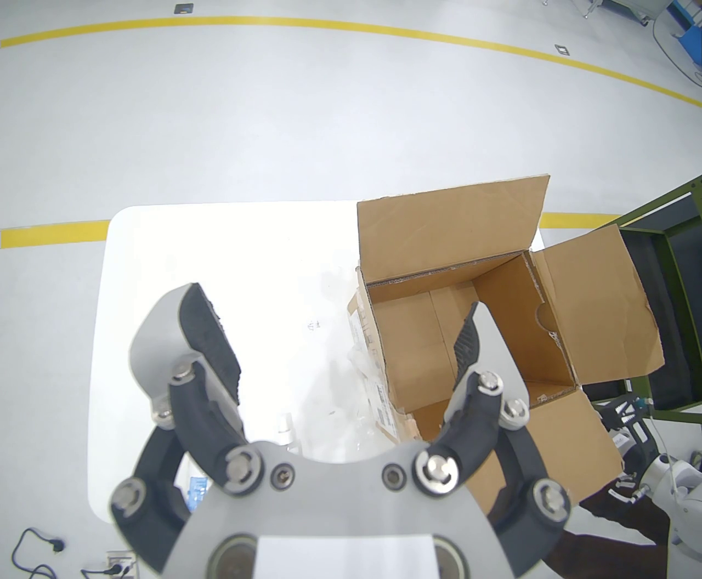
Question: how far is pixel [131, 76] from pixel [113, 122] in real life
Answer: approx. 13.3 in

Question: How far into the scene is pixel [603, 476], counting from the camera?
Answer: approx. 12.5 in

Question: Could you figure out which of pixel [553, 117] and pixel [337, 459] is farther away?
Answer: pixel [553, 117]

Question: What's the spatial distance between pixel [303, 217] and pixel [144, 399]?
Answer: approx. 18.4 in

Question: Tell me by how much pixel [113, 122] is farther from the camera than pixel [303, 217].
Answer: approx. 29.0 in

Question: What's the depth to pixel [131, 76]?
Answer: approx. 54.5 in

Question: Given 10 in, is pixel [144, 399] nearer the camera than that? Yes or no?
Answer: no

